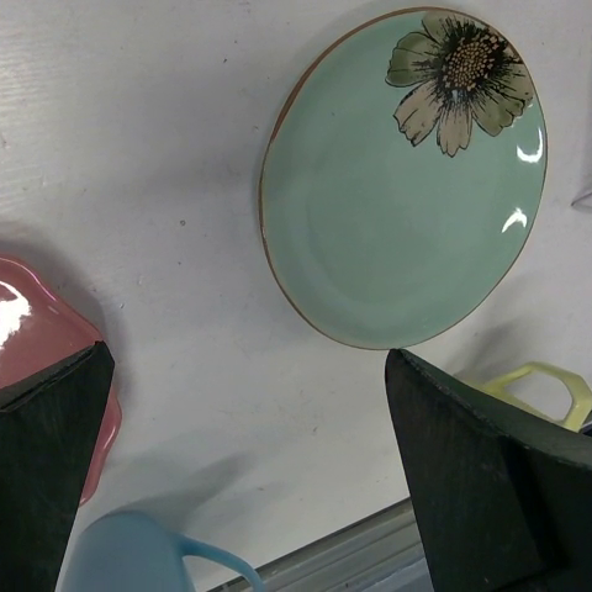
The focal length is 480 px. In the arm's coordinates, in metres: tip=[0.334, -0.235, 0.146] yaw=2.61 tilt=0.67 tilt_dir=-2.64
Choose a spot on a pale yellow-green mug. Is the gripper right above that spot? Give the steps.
Pale yellow-green mug: pixel (583, 400)
Where the gripper would land: (166, 258)
Gap right in the image ≈ 0.223 m
Gap up in the image ≈ -0.080 m
Image right, in the arm's axes = (cos(yaw), sin(yaw)) = (cos(2.61), sin(2.61)) = (-0.862, 0.507)
Image up, in the arm's axes = (-sin(yaw), cos(yaw)) = (-0.507, -0.862)
Move = gap right × image right + gap up × image up = 0.223 × (-0.862, 0.507) + (-0.080) × (-0.507, -0.862) = (-0.152, 0.182) m
Target = tip + move = (0.334, -0.235) + (-0.152, 0.182) = (0.182, -0.053) m
Length of the move = √((-0.152)² + 0.182²) = 0.237 m
Lined up (within 0.02 m)? 0.237 ≥ 0.02, so no
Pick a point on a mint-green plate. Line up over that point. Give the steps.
Mint-green plate: pixel (406, 159)
Where the gripper would land: (166, 258)
Gap right in the image ≈ 0.150 m
Gap up in the image ≈ 0.053 m
Image right, in the arm's axes = (cos(yaw), sin(yaw)) = (cos(2.61), sin(2.61)) = (-0.862, 0.507)
Image up, in the arm's axes = (-sin(yaw), cos(yaw)) = (-0.507, -0.862)
Move = gap right × image right + gap up × image up = 0.150 × (-0.862, 0.507) + 0.053 × (-0.507, -0.862) = (-0.156, 0.030) m
Target = tip + move = (0.334, -0.235) + (-0.156, 0.030) = (0.178, -0.205) m
Length of the move = √((-0.156)² + 0.030²) = 0.159 m
Lined up before the move (within 0.02 m)? 0.159 ≥ 0.02, so no
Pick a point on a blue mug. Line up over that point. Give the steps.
Blue mug: pixel (126, 554)
Where the gripper would land: (166, 258)
Gap right in the image ≈ -0.038 m
Gap up in the image ≈ -0.164 m
Image right, in the arm's axes = (cos(yaw), sin(yaw)) = (cos(2.61), sin(2.61)) = (-0.862, 0.507)
Image up, in the arm's axes = (-sin(yaw), cos(yaw)) = (-0.507, -0.862)
Move = gap right × image right + gap up × image up = -0.038 × (-0.862, 0.507) + (-0.164) × (-0.507, -0.862) = (0.116, 0.122) m
Target = tip + move = (0.334, -0.235) + (0.116, 0.122) = (0.450, -0.113) m
Length of the move = √(0.116² + 0.122²) = 0.168 m
Lined up before the move (within 0.02 m)? 0.168 ≥ 0.02, so no
